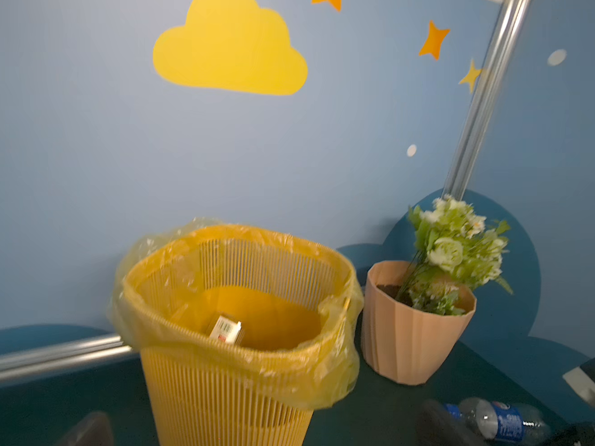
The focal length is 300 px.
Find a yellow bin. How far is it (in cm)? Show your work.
Pixel: (235, 399)
Edge pixels: (141, 357), (357, 357)
Apparent size = 357 − 141 = 216 px
Real size ≈ 22.2 cm
Distance from the camera = focal length × real size / apparent size = 300 × 22.2 / 216 = 30.8 cm
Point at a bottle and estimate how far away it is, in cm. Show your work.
Pixel: (502, 421)
Edge pixels: (494, 439), (501, 403)
Apparent size = √((501 − 494)² + (439 − 403)²) = 37 px
Real size ≈ 6.0 cm
Distance from the camera = focal length × real size / apparent size = 300 × 6.0 / 37 = 48.6 cm
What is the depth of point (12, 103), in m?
0.375
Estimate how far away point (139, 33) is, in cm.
39.6
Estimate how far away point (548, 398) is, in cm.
60.3
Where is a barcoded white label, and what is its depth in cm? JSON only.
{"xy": [226, 330], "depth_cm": 48.1}
